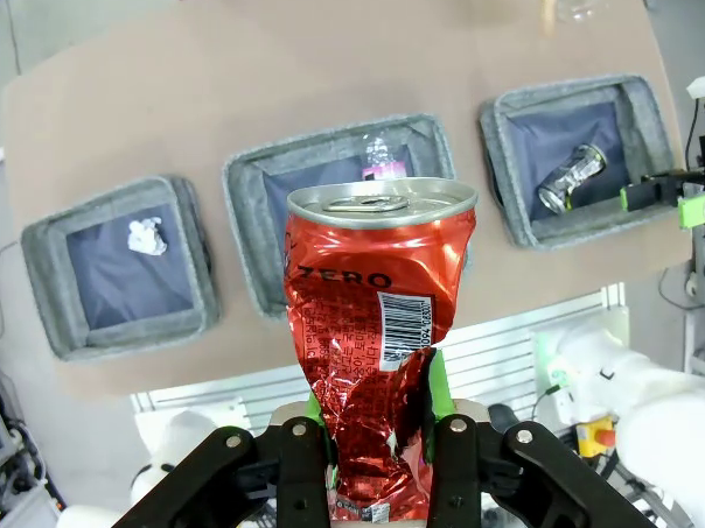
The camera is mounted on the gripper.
<question>Tell me how much more distant the point at (495, 168) is than the point at (414, 206). Report lengths in cm. Reply in plain English.</question>
<answer>The point at (495, 168) sits 44.9 cm further back.</answer>
<question>Tell me how much more distant the point at (6, 420) is than the point at (534, 173). Report lengths in cm. Reply in plain English.</question>
<answer>The point at (6, 420) sits 96.1 cm further back.</answer>
<question>Tell me how much more distant the point at (15, 286) is than the point at (427, 377). Report lengths in cm. Reply in plain English.</question>
<answer>The point at (15, 286) sits 136.5 cm further back.</answer>
<question>What's the distance to the point at (625, 315) from the camera position in cm? Reply in plain English.</question>
<answer>76.4 cm, roughly.</answer>
<question>Distance between the point at (534, 173) and the point at (15, 286) please
Report lengths in cm. Reply in plain English.</question>
<answer>It comes to 203.8 cm.</answer>
<question>Taking depth into account, what's the distance between the point at (6, 420) and the point at (495, 168) in cm? Reply in plain English.</question>
<answer>That's roughly 241.0 cm.</answer>
